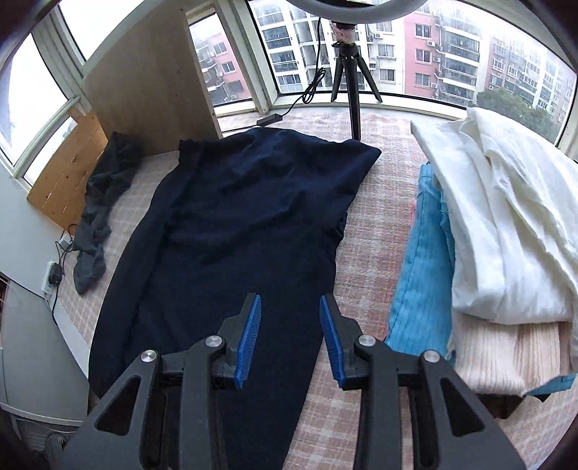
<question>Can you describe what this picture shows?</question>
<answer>A two-fingered gripper reaches over dark navy fabric spread on a checked cloth by large windows, with folded textiles piled on the right and apartment buildings outside.</answer>
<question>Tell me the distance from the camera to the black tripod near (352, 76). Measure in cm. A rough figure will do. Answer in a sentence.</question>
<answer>It's 28 centimeters away.</answer>
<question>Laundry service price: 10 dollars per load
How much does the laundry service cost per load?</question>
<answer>10 dollars</answer>
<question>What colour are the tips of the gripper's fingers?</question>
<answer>The fingertips are blue.</answer>
